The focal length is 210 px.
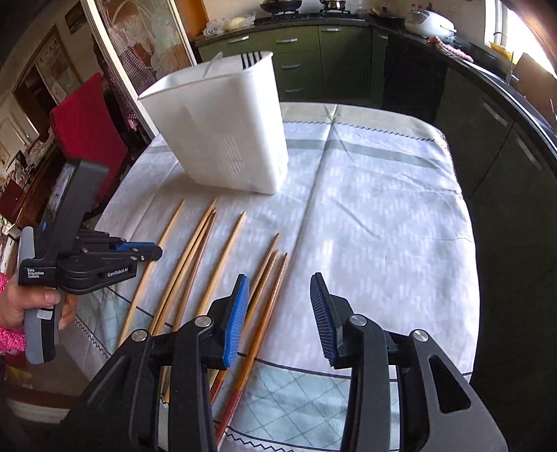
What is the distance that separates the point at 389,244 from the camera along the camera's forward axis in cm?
20.4

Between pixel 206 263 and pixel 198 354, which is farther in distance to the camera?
pixel 206 263

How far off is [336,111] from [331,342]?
1.240 ft

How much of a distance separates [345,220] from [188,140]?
19.5 centimetres

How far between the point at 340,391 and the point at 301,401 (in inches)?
1.40

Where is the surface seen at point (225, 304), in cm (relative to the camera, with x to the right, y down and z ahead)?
(-2.3, 3.4, 9.2)

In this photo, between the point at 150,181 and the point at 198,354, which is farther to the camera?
the point at 150,181

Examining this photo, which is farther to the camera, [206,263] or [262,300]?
[206,263]

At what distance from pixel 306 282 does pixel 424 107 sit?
1.10 m

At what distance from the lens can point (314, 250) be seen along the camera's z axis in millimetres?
214

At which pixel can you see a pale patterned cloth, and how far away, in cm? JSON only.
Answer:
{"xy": [383, 215], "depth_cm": 22.2}

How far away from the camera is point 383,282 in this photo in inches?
7.33

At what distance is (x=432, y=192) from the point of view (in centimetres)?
22.2

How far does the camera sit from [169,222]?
27.1cm

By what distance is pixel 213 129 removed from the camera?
0.18m

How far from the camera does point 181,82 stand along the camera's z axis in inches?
7.55

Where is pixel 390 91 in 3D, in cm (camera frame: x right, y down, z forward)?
(74.0, -90.2, 103.7)

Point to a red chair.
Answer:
[87,129]

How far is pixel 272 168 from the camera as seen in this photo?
0.22m
